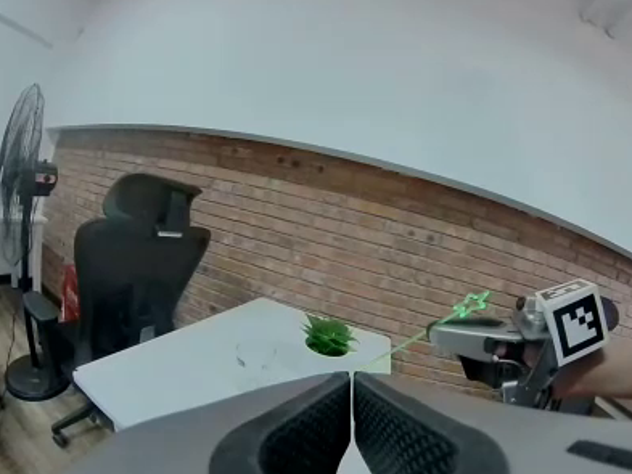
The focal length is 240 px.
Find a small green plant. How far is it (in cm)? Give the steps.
Position in the image: (328, 336)
Edges: (306, 333), (354, 340)
Apparent span = √((354 - 306)² + (340 - 333)²) = 49 px
Actual span ≈ 11.8 cm
Distance from the camera = focal length · actual span / apparent span = 240 · 11.8 / 49 = 57.8 cm
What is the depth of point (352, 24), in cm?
86.9
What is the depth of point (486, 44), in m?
0.809
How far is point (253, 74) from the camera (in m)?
0.922
